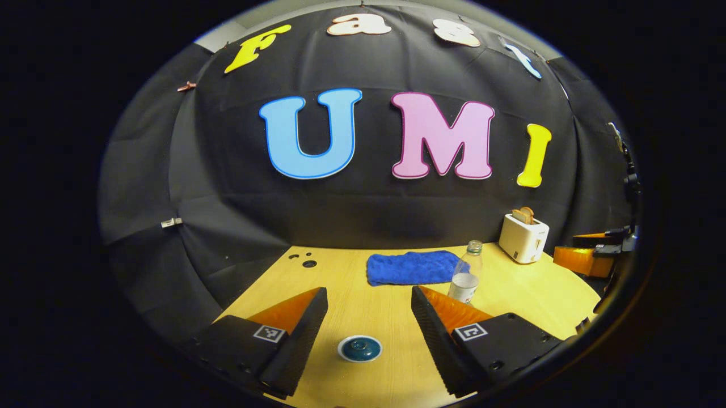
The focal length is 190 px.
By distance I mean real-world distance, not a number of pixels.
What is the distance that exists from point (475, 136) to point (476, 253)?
438mm

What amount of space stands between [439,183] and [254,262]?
34.11 inches

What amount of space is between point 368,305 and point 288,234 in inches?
17.91

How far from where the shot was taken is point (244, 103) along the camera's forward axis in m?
0.451

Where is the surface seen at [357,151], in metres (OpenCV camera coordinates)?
(-0.018, -0.192, 0.528)

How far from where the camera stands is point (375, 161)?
1.773ft

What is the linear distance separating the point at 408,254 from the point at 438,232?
151 mm

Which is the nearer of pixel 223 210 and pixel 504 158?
pixel 504 158

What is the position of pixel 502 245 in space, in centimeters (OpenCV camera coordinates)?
(59.9, 19.1, 58.9)

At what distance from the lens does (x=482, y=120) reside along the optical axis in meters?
0.440

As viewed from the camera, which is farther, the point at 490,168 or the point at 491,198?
the point at 491,198

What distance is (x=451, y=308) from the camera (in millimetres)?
95

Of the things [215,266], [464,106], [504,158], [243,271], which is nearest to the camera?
[464,106]

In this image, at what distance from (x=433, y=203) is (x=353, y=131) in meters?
0.378

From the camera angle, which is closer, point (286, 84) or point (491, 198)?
point (286, 84)

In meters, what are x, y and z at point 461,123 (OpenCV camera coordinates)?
(0.315, -0.301, 0.457)

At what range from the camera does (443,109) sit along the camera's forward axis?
1.465 ft

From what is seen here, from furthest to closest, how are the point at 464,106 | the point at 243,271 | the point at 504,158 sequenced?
1. the point at 243,271
2. the point at 504,158
3. the point at 464,106

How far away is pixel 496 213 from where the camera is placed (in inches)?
22.96

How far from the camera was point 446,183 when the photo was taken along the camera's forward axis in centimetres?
55.2

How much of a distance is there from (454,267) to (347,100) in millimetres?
688

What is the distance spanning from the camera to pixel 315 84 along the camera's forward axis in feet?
1.432

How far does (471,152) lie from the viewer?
0.494m
